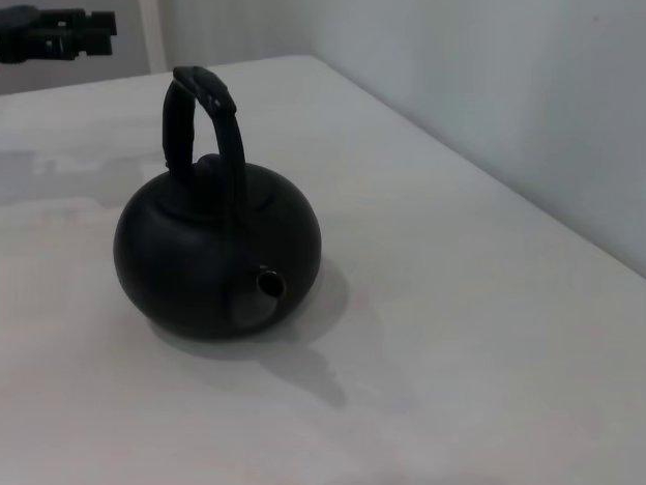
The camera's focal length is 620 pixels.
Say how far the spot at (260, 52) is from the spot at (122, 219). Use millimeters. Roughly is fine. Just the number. 641
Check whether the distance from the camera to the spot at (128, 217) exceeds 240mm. yes
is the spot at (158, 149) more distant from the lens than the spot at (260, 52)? no
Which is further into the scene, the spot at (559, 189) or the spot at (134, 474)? spot at (559, 189)
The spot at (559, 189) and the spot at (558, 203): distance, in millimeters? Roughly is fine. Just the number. 13
